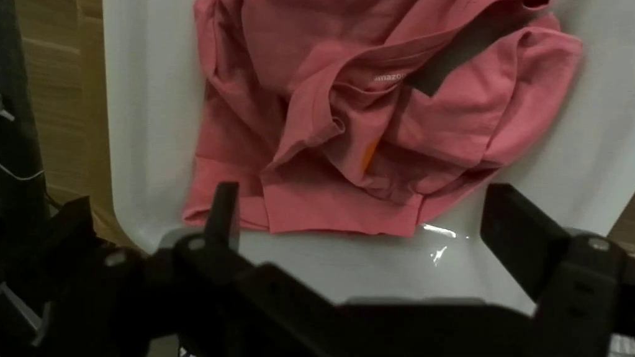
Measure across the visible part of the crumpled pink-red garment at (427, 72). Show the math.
Actual size ≈ 22.4 cm
Opposite edges: (201, 66), (573, 77)
Size in the image = √((573 - 201)² + (77 - 66)²) = 372 px
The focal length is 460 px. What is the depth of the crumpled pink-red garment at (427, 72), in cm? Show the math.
Distance = focal length × actual size / size in the image = 460 × 22.4 / 372 = 27.7 cm
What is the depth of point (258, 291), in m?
0.089
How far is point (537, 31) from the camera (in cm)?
24.4
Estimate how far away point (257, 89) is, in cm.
32.5
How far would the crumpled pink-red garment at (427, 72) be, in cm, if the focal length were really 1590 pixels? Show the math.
Distance = focal length × actual size / size in the image = 1590 × 22.4 / 372 = 95.7 cm
